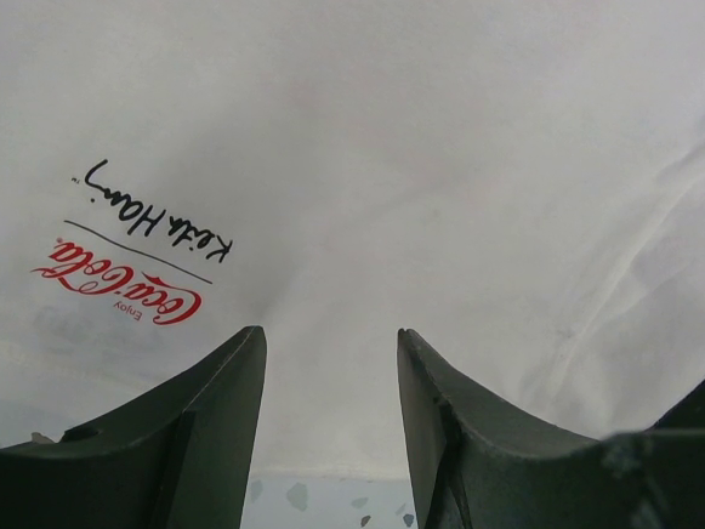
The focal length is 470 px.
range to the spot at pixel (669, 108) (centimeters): 22.7
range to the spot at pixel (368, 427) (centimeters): 25.3
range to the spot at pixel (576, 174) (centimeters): 22.8
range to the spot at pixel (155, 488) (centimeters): 6.6
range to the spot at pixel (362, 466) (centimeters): 26.2
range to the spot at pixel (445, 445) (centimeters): 7.5
